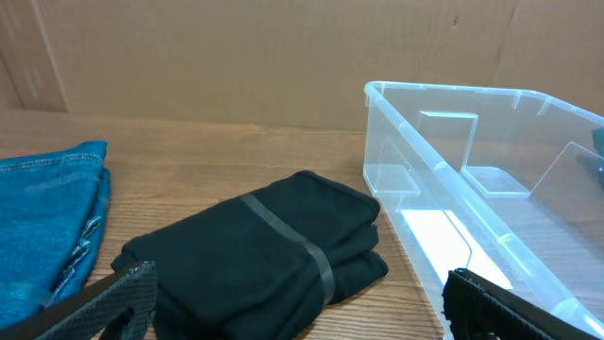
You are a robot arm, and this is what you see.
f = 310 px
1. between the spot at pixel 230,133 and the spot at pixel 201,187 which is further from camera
the spot at pixel 230,133
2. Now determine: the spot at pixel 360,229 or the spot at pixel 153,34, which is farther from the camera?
the spot at pixel 153,34
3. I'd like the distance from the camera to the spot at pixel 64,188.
320 millimetres
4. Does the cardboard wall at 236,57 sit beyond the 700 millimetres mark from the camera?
no
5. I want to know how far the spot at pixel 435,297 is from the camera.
278 millimetres
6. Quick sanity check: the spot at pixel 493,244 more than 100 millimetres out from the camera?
yes
